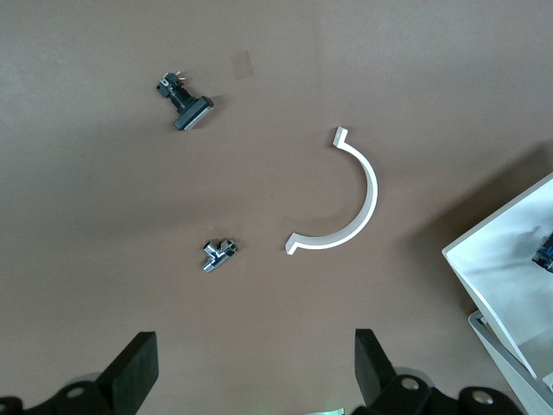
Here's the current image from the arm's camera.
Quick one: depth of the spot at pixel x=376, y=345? 13.2 centimeters
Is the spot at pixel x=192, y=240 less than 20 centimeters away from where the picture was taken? no
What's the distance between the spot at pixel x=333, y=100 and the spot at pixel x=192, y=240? 27.8 centimeters
